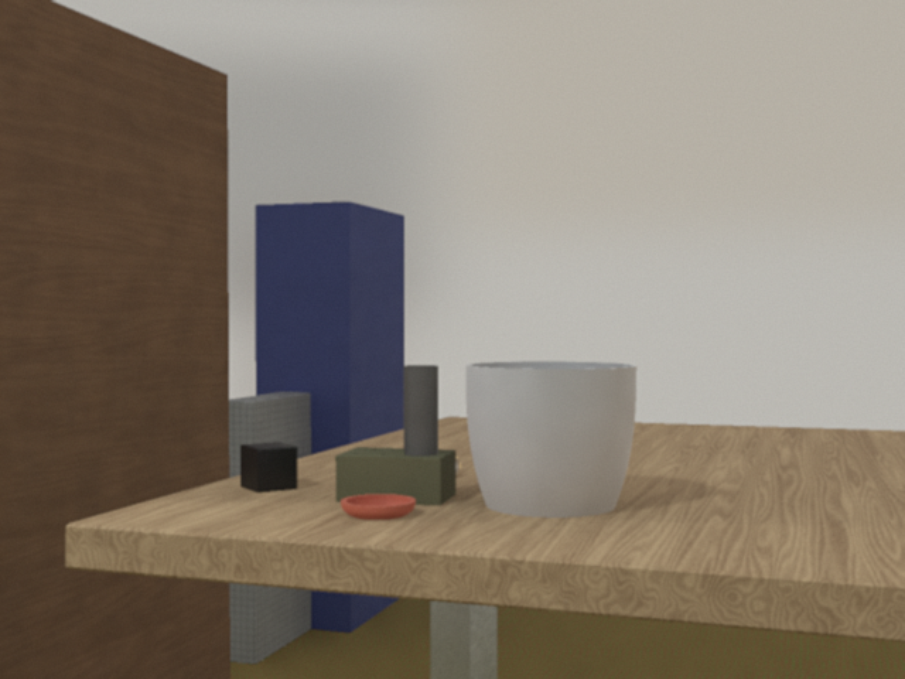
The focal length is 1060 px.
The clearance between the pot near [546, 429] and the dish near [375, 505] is 4.9 cm.
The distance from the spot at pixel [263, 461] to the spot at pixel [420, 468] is 13.3 cm.
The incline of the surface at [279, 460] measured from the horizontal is 90°.
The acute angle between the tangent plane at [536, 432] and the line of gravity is 5°.
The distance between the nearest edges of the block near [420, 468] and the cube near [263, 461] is 4.7 cm.
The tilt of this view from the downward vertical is 89°.
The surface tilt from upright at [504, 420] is 4°.
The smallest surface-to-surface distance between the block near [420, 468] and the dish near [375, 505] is 1.8 cm.
